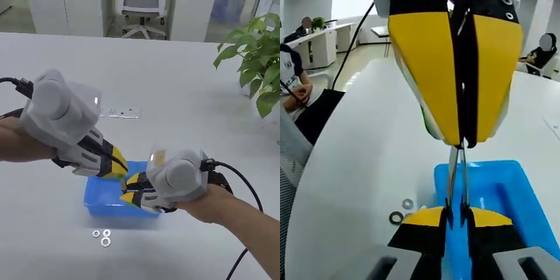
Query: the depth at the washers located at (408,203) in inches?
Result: 8.7 inches.
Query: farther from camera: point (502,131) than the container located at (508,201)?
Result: Yes.
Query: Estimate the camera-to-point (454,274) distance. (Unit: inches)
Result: 5.2 inches.
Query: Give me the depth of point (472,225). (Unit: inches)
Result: 3.1 inches.
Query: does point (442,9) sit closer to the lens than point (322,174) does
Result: Yes.
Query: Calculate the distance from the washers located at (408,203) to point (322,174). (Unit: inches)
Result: 6.1 inches.
